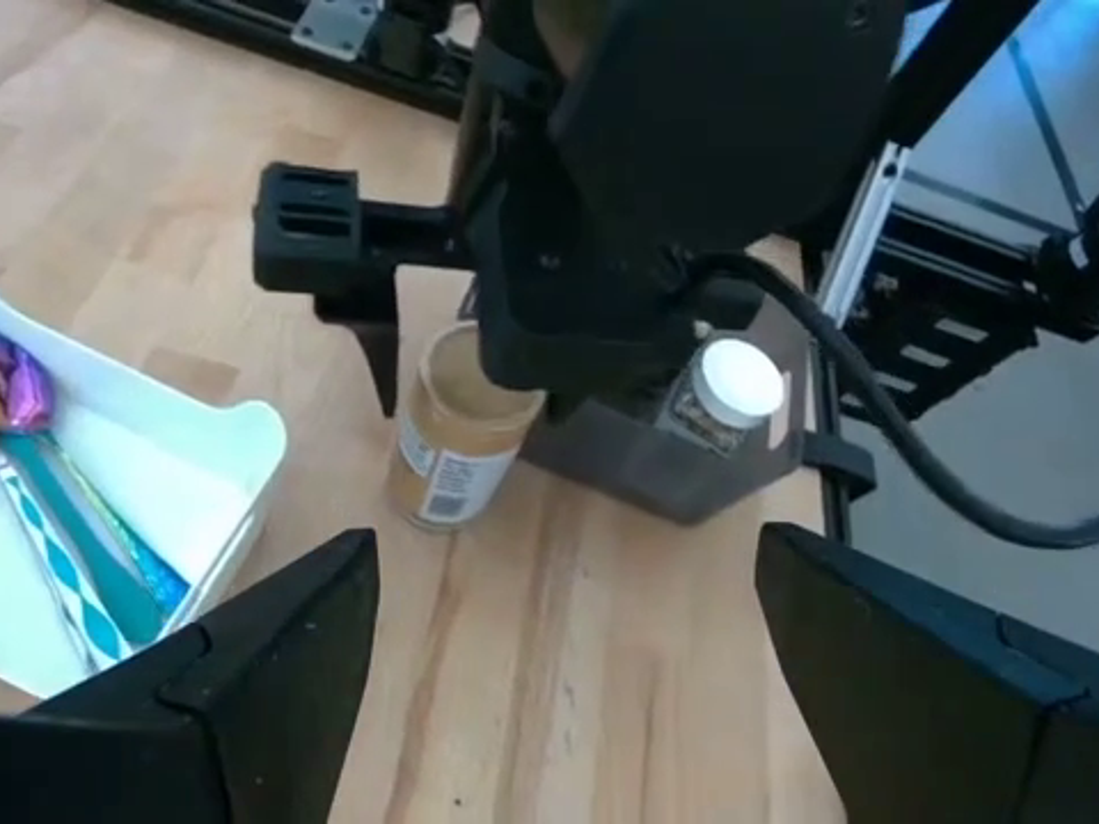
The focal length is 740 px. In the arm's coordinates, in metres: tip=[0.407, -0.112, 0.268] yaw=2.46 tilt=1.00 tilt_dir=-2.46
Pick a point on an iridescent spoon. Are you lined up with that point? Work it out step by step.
Iridescent spoon: pixel (8, 385)
Spot straight below the gripper: (333, 807)
Gap right in the image ≈ -0.177 m
Gap up in the image ≈ 0.166 m
Image right, in the arm's axes = (cos(yaw), sin(yaw)) = (cos(2.46), sin(2.46)) = (-0.777, 0.630)
Image up, in the arm's axes = (-sin(yaw), cos(yaw)) = (-0.630, -0.777)
Move = gap right * image right + gap up * image up = -0.177 * (-0.777, 0.630) + 0.166 * (-0.630, -0.777) = (0.033, -0.240) m
New position = tip + move = (0.407, -0.112) + (0.033, -0.240) = (0.440, -0.352) m
Length of the move = sqrt(0.033^2 + (-0.240)^2) = 0.242 m
Lined up (within 0.02 m)? 0.242 >= 0.02, so no
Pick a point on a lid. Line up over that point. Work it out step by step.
Lid: pixel (733, 376)
Spot straight below the gripper: (333, 807)
Gap right in the image ≈ 0.157 m
Gap up in the image ≈ 0.179 m
Image right, in the arm's axes = (cos(yaw), sin(yaw)) = (cos(2.46), sin(2.46)) = (-0.777, 0.630)
Image up, in the arm's axes = (-sin(yaw), cos(yaw)) = (-0.630, -0.777)
Move = gap right * image right + gap up * image up = 0.157 * (-0.777, 0.630) + 0.179 * (-0.630, -0.777) = (-0.235, -0.040) m
New position = tip + move = (0.407, -0.112) + (-0.235, -0.040) = (0.172, -0.152) m
Length of the move = sqrt((-0.235)^2 + (-0.040)^2) = 0.238 m
Lined up before the move (within 0.02 m)? 0.238 >= 0.02, so no
